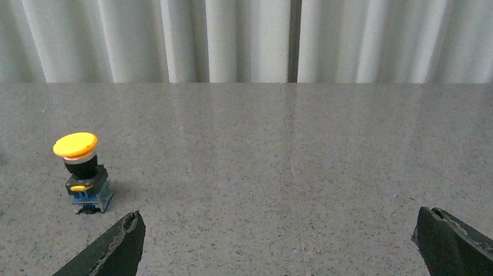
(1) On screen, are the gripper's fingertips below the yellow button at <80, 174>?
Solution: yes
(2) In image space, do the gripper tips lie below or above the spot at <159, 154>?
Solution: below
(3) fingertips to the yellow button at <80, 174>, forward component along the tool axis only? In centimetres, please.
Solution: 19.0 centimetres
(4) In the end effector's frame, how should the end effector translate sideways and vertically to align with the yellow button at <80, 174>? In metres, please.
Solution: 0.166 metres to the left, 0.118 metres down
